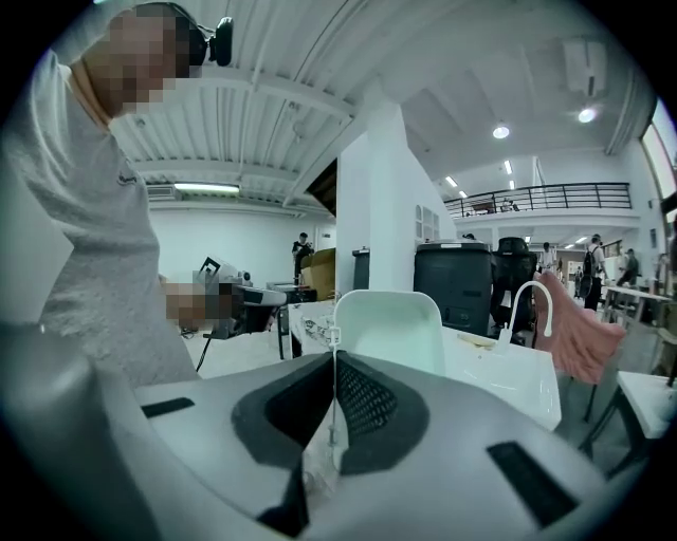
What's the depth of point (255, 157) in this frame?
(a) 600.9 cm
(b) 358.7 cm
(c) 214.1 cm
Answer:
(c)
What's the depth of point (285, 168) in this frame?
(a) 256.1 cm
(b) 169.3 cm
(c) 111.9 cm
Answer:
(a)
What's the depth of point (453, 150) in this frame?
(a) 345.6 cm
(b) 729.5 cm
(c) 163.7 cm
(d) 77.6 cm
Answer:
(a)
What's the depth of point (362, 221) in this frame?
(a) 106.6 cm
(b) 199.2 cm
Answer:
(b)
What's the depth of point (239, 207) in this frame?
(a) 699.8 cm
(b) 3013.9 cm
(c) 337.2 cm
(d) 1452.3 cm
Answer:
(c)
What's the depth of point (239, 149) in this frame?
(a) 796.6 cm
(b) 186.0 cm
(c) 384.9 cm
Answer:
(b)
